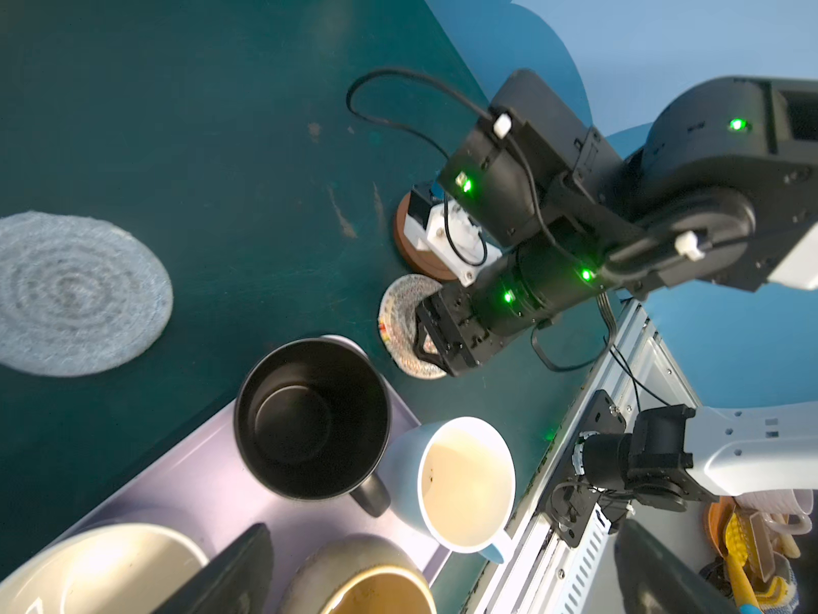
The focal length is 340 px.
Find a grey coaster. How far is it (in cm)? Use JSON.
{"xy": [66, 292], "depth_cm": 22.5}
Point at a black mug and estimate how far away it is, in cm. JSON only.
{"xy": [311, 406], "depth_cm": 28.4}
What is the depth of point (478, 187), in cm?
17.8
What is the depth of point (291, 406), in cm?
27.6
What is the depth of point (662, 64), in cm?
41.6
